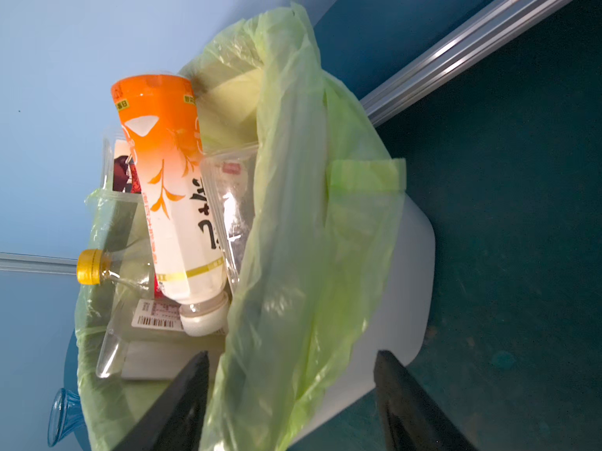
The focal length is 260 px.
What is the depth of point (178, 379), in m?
0.077
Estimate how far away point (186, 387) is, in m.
0.075
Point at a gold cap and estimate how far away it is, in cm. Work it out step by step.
Location: (93, 262)
Edges: (93, 249), (93, 284)
Size in pixels = 284 - 249 = 35 px
Real size ≈ 2.9 cm
Distance = focal length · real size / size in pixels = 260 · 2.9 / 35 = 21.5 cm
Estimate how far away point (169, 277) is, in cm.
18.7
